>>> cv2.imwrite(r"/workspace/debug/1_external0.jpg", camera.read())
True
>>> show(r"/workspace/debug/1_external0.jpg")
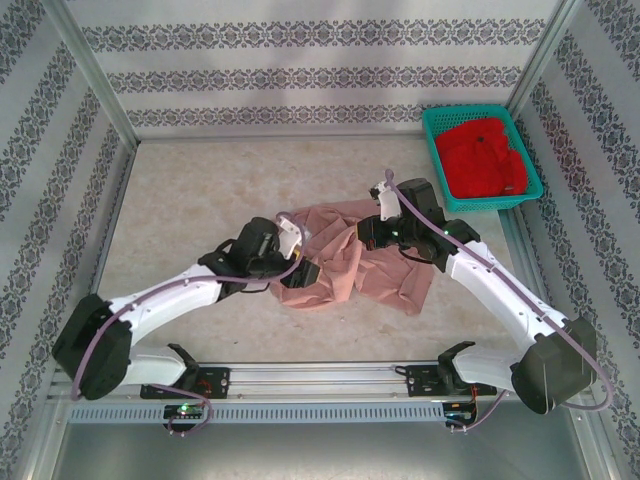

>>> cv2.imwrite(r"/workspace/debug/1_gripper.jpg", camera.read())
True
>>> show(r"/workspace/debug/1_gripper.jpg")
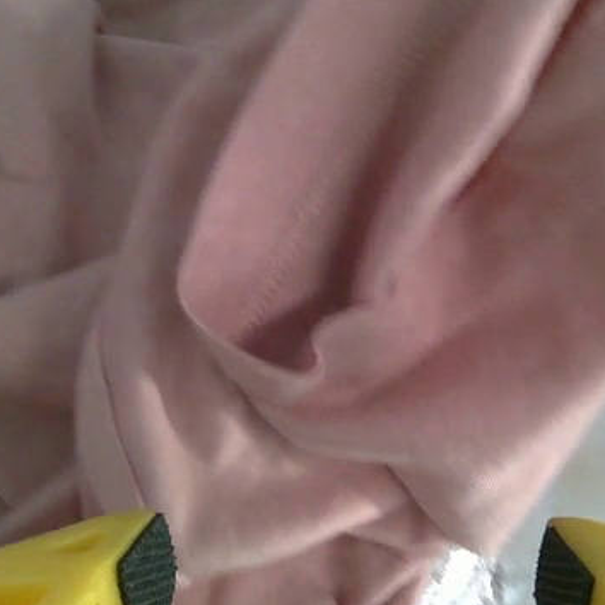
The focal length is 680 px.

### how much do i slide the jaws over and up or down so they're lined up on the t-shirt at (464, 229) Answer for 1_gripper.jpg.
right by 2.5 centimetres, up by 2.0 centimetres

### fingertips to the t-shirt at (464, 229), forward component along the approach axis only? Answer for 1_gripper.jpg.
7.6 centimetres

